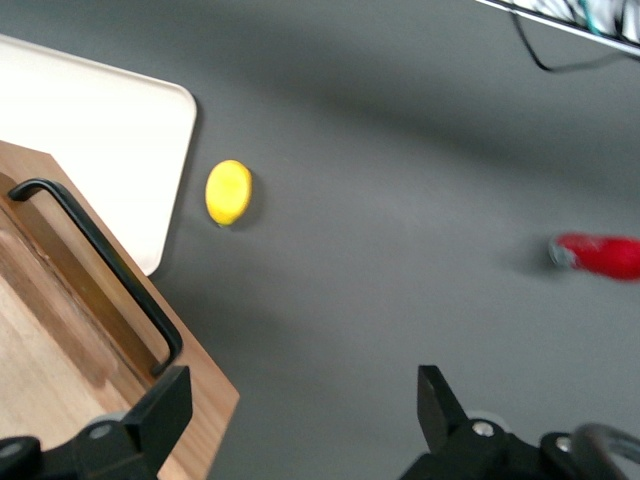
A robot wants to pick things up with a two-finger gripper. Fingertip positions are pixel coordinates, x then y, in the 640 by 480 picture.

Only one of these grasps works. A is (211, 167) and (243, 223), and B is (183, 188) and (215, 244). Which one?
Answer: A

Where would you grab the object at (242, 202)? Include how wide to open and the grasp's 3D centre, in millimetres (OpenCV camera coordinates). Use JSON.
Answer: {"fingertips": [[204, 193], [260, 194]], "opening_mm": 76, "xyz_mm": [-126, -63, 524]}

